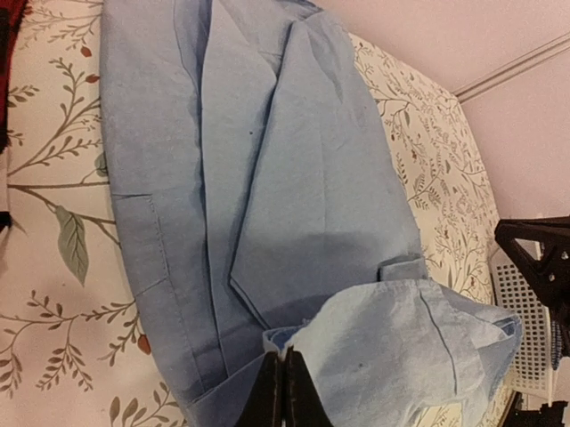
### At what distance from the camera does point (525, 327) appear (inches)? A rough figure will do. Number only.
15

### At what distance from the camera does point (352, 123) appear (inches)? A rough figure will do. Number only.
10

### At what distance from the camera does point (108, 365) appear (inches)? A rough figure will do. Number only.
5

### At what distance from the camera does point (215, 168) appear (inches)? A rough figure will do. Number only.
7

### At what distance from the camera does point (411, 168) appear (inches)? A rough figure will do. Number only.
14

### At what distance from the camera does point (160, 389) appear (inches)? A rough figure will do. Number only.
5

### From point (215, 168), how far is point (411, 168) (inches)? A rough figure will do. Number only.
10

